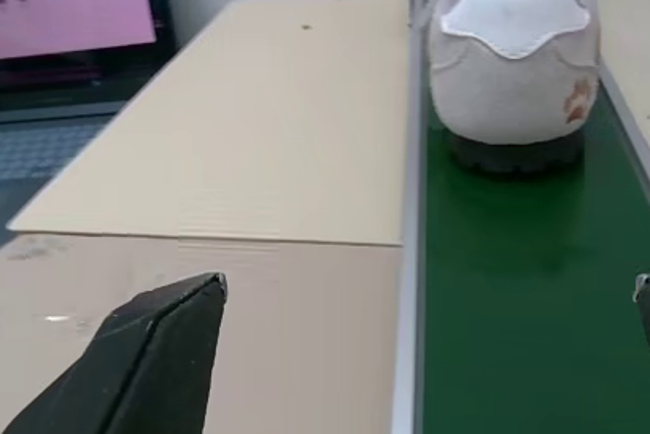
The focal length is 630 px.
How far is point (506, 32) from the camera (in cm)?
20.6
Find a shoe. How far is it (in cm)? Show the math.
Position in the image: (514, 34)
Opposite edges: (428, 14), (598, 38)
Span in the image = √((598 - 428)² + (38 - 14)²) = 172 px
Actual span ≈ 6.0 cm
Distance = focal length · actual span / span in the image = 630 · 6.0 / 172 = 22.0 cm
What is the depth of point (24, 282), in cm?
30.6
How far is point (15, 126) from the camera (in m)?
0.635
